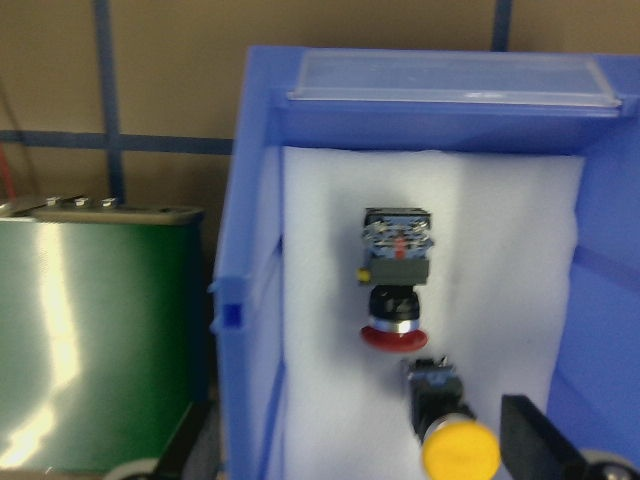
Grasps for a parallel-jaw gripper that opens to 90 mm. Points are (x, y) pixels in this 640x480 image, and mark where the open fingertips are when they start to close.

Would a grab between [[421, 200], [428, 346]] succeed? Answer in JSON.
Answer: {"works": false, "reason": "blocked"}

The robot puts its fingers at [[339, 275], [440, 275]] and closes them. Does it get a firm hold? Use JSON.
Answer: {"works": true}

